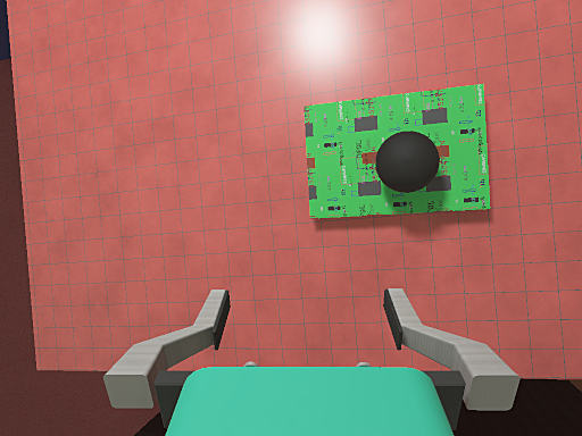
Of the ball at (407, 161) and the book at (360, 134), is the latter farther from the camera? Yes
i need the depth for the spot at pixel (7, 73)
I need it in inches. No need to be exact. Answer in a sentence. The distance from the camera to the spot at pixel (7, 73) is 69 in.
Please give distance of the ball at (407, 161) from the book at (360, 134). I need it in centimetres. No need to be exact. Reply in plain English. Straight-line distance, the ball at (407, 161) to the book at (360, 134): 9 cm.
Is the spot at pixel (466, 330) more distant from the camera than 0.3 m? Yes
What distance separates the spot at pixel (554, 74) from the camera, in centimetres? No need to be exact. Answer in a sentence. The depth of the spot at pixel (554, 74) is 42 cm.
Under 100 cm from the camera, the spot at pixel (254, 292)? Yes
